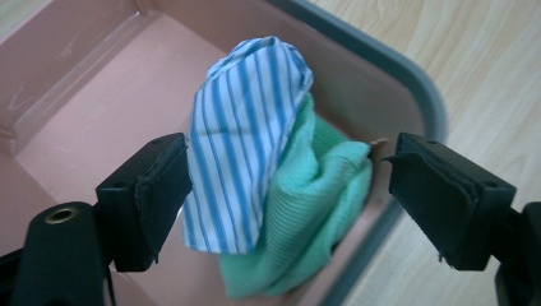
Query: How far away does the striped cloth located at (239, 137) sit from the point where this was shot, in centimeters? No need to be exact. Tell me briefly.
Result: The distance between the lens and the striped cloth located at (239, 137) is 15 cm.
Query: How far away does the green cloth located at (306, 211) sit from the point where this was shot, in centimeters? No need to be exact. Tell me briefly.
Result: The distance between the lens and the green cloth located at (306, 211) is 14 cm.
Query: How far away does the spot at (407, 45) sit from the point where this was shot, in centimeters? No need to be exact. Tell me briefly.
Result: The distance between the lens and the spot at (407, 45) is 23 cm.
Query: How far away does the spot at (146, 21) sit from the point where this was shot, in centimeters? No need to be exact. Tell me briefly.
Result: The distance between the lens and the spot at (146, 21) is 25 cm.
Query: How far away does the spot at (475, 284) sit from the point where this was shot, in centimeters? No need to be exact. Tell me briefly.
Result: The distance between the lens and the spot at (475, 284) is 18 cm.
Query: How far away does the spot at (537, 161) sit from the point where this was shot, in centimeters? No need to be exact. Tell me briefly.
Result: The distance between the lens and the spot at (537, 161) is 20 cm.
